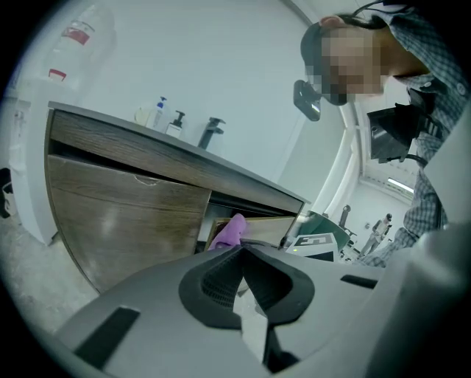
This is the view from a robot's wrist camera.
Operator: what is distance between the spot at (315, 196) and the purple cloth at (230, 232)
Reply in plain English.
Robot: roughly 221.3 centimetres
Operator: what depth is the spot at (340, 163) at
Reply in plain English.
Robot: Depth: 187.2 centimetres.
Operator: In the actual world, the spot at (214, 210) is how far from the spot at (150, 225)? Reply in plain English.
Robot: My estimate is 15.5 centimetres.
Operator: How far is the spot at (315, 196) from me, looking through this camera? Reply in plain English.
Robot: The depth is 186.3 centimetres.
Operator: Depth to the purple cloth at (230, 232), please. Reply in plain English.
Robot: The camera is 20.0 centimetres from the purple cloth at (230, 232).
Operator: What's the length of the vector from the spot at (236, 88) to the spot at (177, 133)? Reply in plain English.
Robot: About 45.7 centimetres, straight-line.
